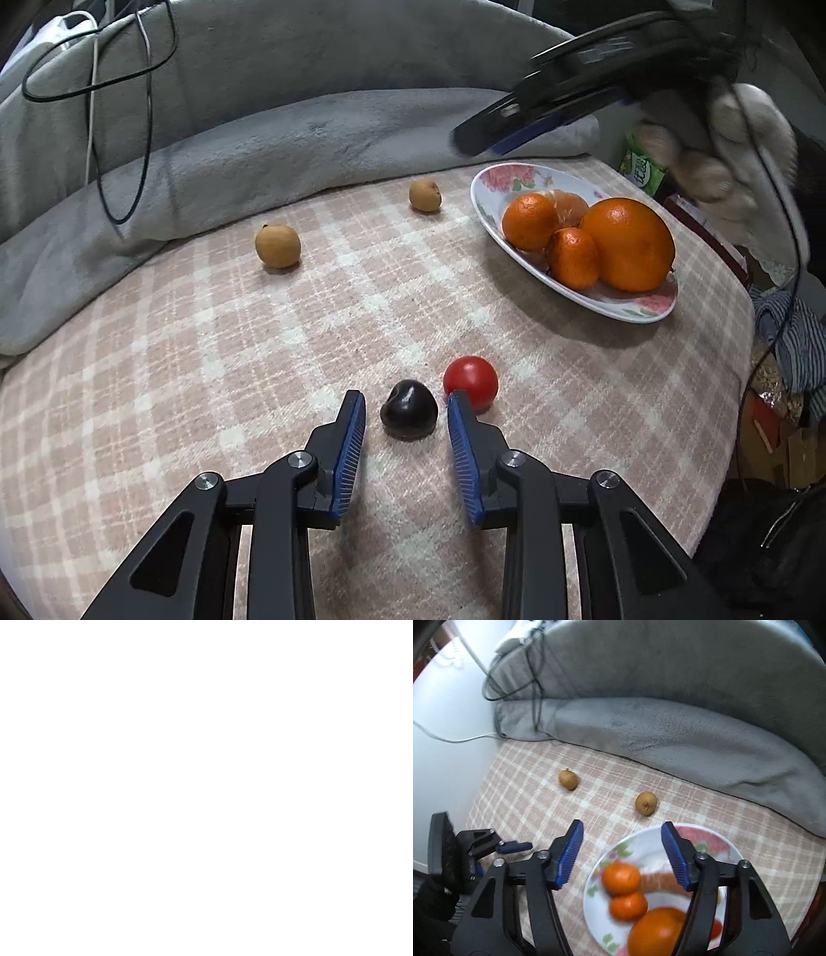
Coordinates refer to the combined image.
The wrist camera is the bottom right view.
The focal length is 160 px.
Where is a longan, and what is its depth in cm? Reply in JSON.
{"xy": [645, 803], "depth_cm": 17.6}
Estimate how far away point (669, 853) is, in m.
0.09
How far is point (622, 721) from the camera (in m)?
0.19
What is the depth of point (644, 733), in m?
0.18
